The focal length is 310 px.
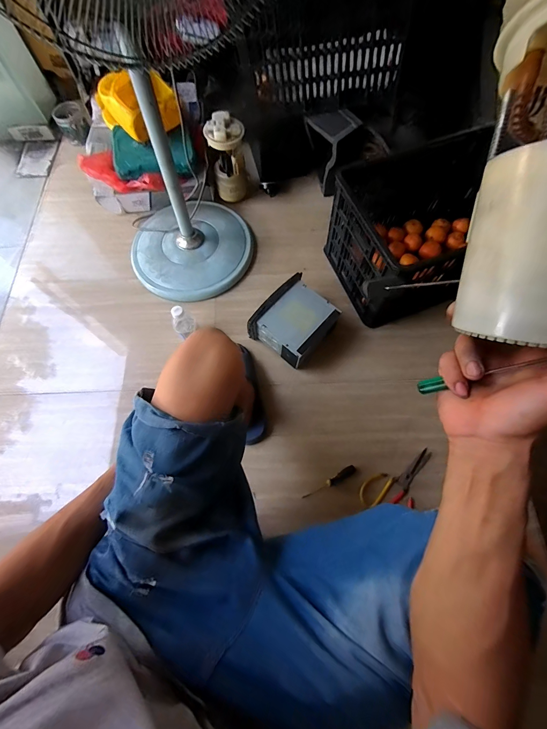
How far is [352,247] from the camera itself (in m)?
0.859

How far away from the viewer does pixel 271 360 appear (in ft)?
2.976

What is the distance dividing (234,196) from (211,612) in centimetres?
112.3

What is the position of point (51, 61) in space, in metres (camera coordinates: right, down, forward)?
(-0.844, -1.152, 1.187)

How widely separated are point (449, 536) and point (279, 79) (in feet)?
3.600

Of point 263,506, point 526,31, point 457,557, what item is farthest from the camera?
point 263,506

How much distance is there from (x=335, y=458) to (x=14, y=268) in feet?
3.883

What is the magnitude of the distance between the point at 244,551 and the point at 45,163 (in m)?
1.526

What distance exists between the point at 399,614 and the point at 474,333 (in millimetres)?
296

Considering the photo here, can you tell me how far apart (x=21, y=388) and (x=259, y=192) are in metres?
0.979

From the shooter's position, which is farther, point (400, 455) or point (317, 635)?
point (400, 455)

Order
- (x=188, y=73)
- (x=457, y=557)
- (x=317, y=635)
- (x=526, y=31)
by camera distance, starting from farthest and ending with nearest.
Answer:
(x=188, y=73) > (x=317, y=635) > (x=457, y=557) > (x=526, y=31)

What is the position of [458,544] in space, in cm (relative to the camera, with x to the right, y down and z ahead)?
(16.2, 15.7, 27.2)

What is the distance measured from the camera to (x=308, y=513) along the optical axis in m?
0.763

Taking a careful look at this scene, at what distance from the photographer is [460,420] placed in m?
0.274

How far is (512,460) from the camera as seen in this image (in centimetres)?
25.1

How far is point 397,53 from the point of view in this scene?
78.1cm

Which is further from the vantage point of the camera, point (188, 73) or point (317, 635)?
point (188, 73)

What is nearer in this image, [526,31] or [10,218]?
[526,31]

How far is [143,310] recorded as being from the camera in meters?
0.977

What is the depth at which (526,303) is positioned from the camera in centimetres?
22.0

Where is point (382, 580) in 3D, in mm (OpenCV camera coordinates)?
(123, 245, 355)

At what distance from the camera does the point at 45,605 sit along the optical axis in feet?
1.215
